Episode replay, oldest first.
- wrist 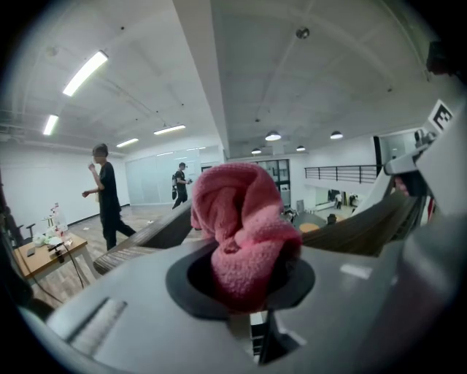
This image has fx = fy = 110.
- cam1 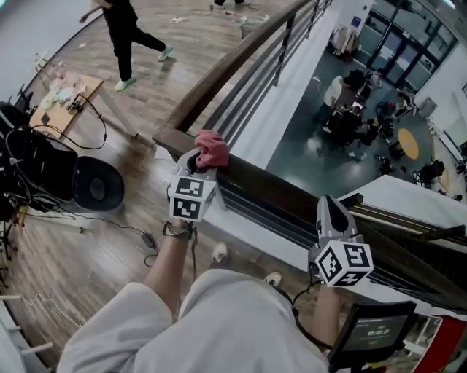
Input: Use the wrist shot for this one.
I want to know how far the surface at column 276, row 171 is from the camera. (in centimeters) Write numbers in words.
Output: Eight hundred eight centimetres.
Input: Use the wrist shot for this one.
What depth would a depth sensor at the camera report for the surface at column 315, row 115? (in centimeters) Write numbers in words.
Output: Three hundred ninety-nine centimetres.
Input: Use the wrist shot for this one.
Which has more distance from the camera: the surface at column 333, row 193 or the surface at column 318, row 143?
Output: The surface at column 333, row 193.
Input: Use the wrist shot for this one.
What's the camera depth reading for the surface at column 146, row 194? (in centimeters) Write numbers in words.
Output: Four hundred forty centimetres.
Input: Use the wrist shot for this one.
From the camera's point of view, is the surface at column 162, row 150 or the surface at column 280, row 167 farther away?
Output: The surface at column 280, row 167.
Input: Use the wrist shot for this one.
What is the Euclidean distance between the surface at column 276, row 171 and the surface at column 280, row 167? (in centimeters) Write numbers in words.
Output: Forty-two centimetres.
